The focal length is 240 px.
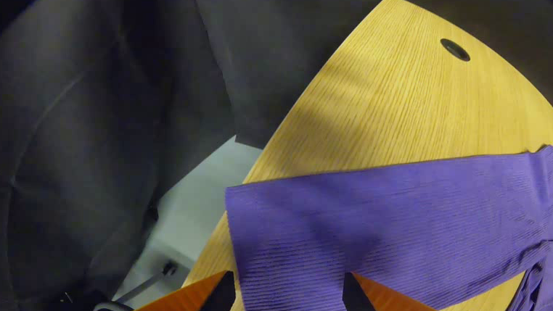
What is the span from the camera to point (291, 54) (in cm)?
49.9

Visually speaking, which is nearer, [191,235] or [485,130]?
[485,130]

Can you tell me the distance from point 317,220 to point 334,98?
0.127 meters

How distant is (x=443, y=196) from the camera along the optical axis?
0.528 feet

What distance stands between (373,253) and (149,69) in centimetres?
50.6

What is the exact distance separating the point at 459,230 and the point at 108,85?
1.718 ft

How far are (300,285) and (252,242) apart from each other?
0.048 meters

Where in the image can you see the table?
(394, 94)

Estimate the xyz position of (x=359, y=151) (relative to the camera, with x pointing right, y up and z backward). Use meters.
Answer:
(0.069, 0.005, -0.185)

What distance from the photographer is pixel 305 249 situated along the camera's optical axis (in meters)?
0.147

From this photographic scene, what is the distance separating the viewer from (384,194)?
16.3 centimetres

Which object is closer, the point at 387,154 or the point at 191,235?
the point at 387,154

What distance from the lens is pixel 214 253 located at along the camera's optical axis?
0.151 m

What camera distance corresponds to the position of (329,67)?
0.224m

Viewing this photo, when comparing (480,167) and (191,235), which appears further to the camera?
(191,235)

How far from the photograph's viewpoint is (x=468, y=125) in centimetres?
19.7

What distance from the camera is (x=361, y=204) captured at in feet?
0.526

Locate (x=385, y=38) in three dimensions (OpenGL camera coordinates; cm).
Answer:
(13.7, 18.3, -24.7)
